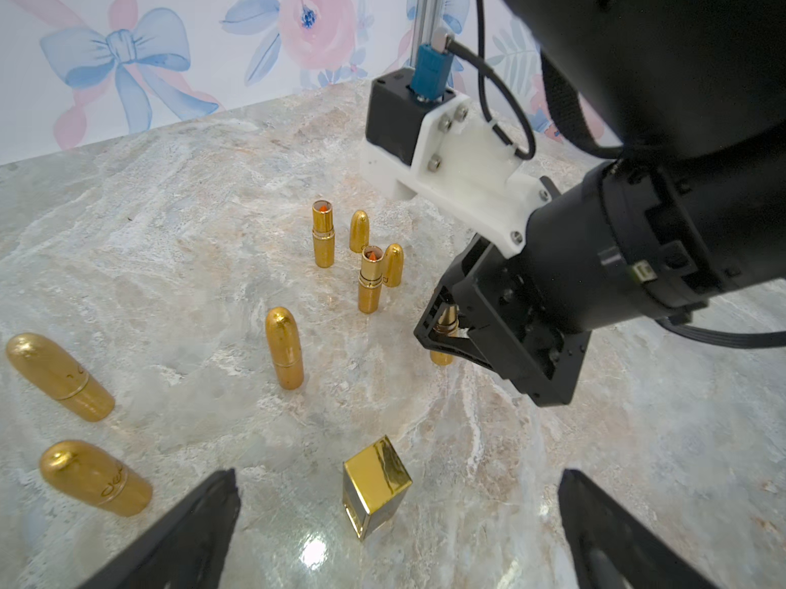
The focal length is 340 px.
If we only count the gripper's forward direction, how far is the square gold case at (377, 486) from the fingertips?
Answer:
32 millimetres
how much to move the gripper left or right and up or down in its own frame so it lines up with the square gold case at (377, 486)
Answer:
9 millimetres to the left and 48 millimetres down
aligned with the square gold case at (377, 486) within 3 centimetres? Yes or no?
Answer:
No
